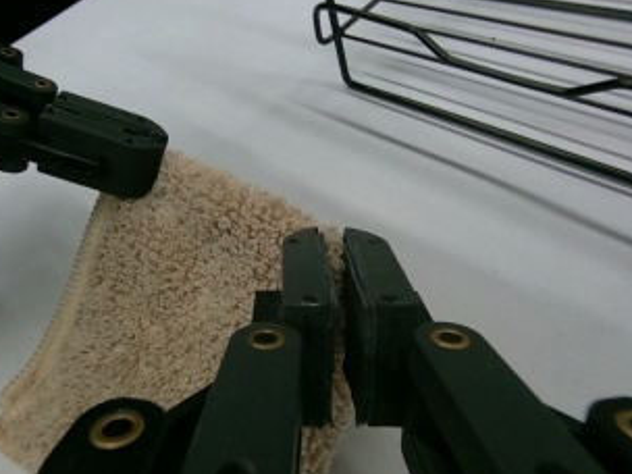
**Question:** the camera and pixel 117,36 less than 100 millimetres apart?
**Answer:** Nope.

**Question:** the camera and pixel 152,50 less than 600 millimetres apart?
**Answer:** Yep.

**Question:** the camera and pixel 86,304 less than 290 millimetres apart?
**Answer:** Yep.

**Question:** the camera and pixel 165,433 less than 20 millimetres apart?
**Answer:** Nope.

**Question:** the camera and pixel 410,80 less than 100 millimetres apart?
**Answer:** Nope.

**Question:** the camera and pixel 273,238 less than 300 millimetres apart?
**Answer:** Yep.

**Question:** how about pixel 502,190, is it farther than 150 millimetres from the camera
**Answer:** Yep.

